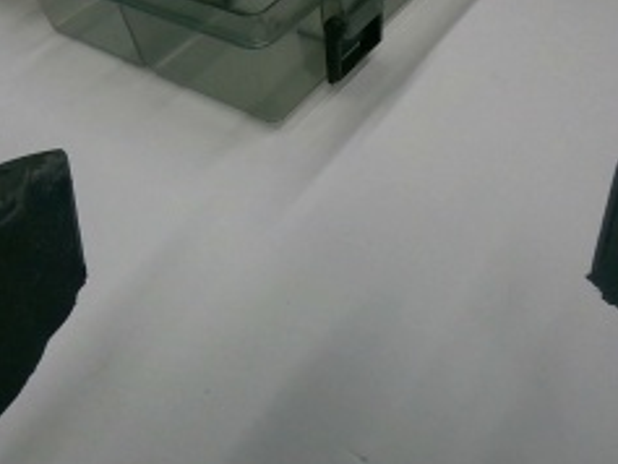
Operator: The spot at pixel (561, 303): more than 30 centimeters from the lens or not?
Robot: No
Operator: Along the viewing direction, how far away is the spot at pixel (593, 149)?
Robot: 16.6 centimeters
Operator: Range to the spot at pixel (564, 157)?
Robot: 16.5 centimeters
